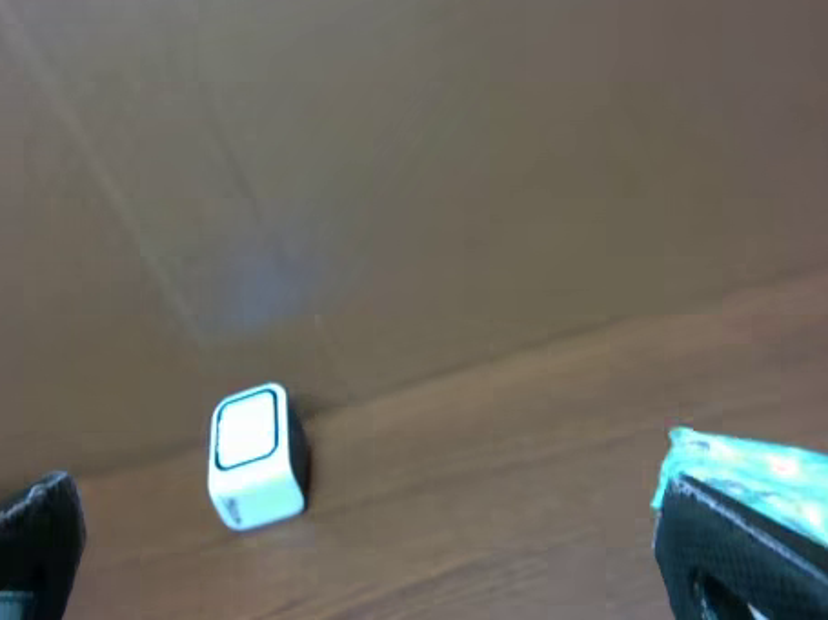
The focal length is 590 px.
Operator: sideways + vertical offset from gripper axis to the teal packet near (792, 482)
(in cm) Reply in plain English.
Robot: To center the teal packet near (792, 482) on the tool axis, the gripper moves 28.3 cm right and 20.8 cm down.
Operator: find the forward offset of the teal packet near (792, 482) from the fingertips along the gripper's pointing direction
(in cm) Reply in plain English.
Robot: The approach depth from the fingertips to the teal packet near (792, 482) is about 23.3 cm.
